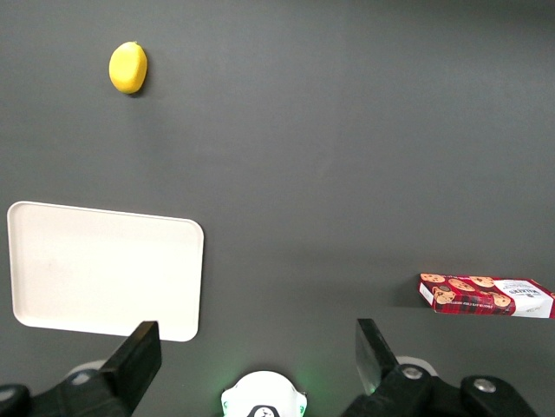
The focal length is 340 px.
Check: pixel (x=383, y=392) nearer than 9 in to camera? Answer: Yes.
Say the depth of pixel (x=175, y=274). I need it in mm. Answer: It's roughly 673 mm from the lens.
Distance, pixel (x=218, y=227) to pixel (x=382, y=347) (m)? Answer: Close to 0.561 m.
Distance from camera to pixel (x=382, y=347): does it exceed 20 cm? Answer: No.
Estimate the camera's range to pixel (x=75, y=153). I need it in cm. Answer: The depth is 62.6 cm.
